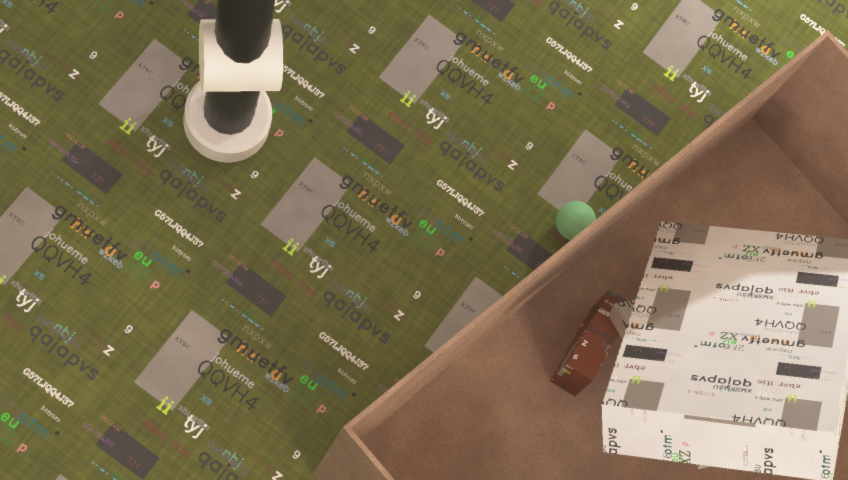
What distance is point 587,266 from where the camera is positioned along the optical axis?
1.942m

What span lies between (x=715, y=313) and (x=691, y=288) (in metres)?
0.043

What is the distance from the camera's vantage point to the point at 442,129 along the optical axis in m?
1.962

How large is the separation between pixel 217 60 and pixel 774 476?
0.683 metres

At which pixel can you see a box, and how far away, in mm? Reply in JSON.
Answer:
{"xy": [588, 347], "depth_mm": 1842}

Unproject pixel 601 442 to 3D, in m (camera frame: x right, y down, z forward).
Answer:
(0.173, 0.197, 1.891)

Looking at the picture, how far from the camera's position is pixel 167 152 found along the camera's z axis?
1.906m

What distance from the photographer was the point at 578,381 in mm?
1857

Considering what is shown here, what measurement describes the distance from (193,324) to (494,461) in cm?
31.7

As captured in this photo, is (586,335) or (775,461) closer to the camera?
(775,461)

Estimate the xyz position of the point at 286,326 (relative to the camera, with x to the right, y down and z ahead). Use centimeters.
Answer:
(-13.3, 8.3, 187.5)

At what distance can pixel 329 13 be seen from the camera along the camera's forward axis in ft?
6.492

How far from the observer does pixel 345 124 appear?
1.946 meters

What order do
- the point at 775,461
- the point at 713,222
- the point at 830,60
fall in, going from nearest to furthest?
the point at 775,461 < the point at 830,60 < the point at 713,222

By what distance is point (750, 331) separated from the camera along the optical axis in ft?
5.717

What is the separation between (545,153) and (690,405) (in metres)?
0.398

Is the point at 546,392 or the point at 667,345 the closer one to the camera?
the point at 667,345

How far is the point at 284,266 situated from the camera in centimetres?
189.2
